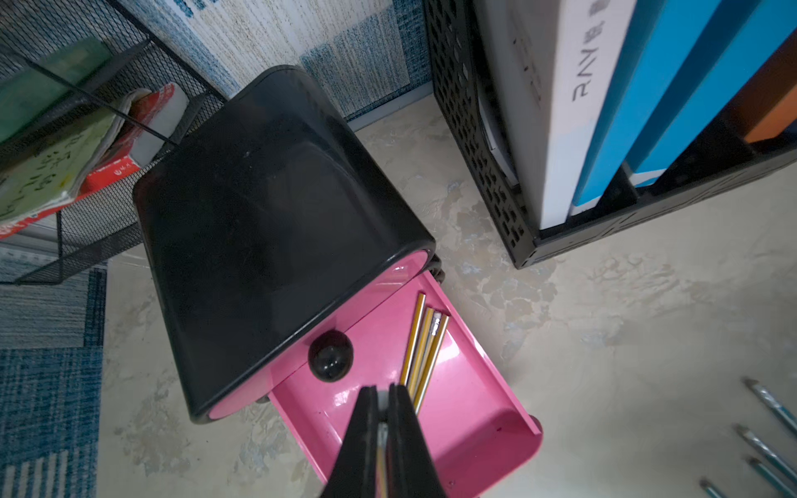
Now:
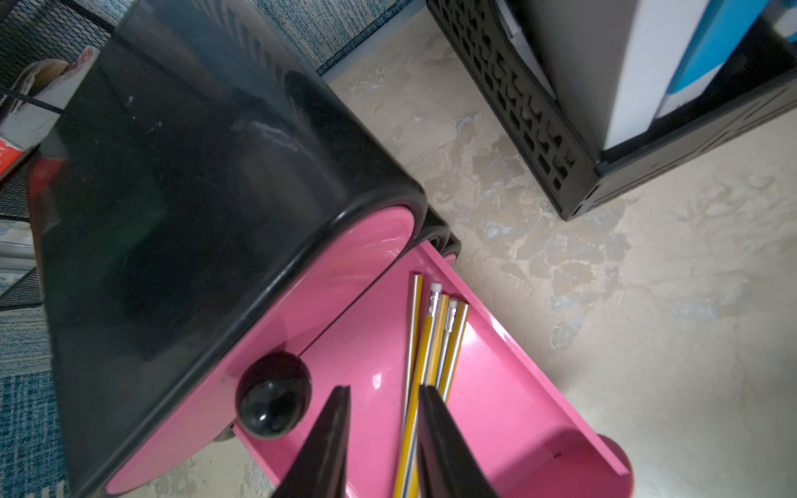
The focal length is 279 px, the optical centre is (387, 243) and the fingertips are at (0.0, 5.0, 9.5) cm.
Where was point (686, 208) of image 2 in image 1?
[592, 271]
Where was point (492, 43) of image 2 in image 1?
[479, 146]
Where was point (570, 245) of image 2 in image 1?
[519, 286]
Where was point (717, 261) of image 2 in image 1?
[607, 308]
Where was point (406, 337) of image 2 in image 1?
[404, 337]
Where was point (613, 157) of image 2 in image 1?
[546, 235]
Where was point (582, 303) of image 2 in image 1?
[523, 328]
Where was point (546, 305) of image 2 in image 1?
[500, 327]
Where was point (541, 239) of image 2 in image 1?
[500, 280]
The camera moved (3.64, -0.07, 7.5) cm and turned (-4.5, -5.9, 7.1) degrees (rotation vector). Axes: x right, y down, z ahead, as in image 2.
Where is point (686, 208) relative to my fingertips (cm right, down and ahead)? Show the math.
Match in image 1: (592, 271)
Lens distortion: small
Corrected for the turn = (592, 271) rotated by (4.5, 5.9, -7.1) degrees = (640, 221)
Disparity in x = 640 - 686 = -46 px
Pixels from centre = 640 - 387 = 253 px
Depth = (focal length × move right - pixels from centre × move ahead) / disparity = (279 × 3.64 - 253 × 7.5) / (-46) = (1015.56 - 1897.5) / (-46) = -881.94 / (-46) = 19.2 cm
Right of the camera ≈ 20.6 cm
Down from the camera ≈ -2.2 cm
From the fingertips = (right, down, depth) - fingertips = (20.6, -2.2, 19.2) - (0.0, 5.0, 9.5) = (20.6, -7.2, 9.7) cm
Between the fingers? no
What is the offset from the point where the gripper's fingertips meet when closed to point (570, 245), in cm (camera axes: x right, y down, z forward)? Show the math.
Match in image 1: (519, 286)
Lens distortion: small
Corrected for the turn = (519, 286) rotated by (4.5, 5.9, -7.1) degrees = (558, 246)
Disparity in x = 558 - 570 = -12 px
Pixels from centre = 558 - 387 = 171 px
Depth = (focal length × move right - pixels from centre × move ahead) / disparity = (279 × 3.64 - 171 × 7.5) / (-12) = (1015.56 - 1282.5) / (-12) = -266.94 / (-12) = 22.2 cm
Right of the camera = (x - centre x) × depth / focal length = (570 - 387) × 22.2 / 279 = 14.6 cm
Down from the camera = (y - centre y) × depth / focal length = (245 - 243) × 22.2 / 279 = 0.2 cm
From the fingertips = (right, down, depth) - fingertips = (14.6, 0.2, 22.2) - (0.0, 5.0, 9.5) = (14.6, -4.8, 12.7) cm
Between the fingers? no
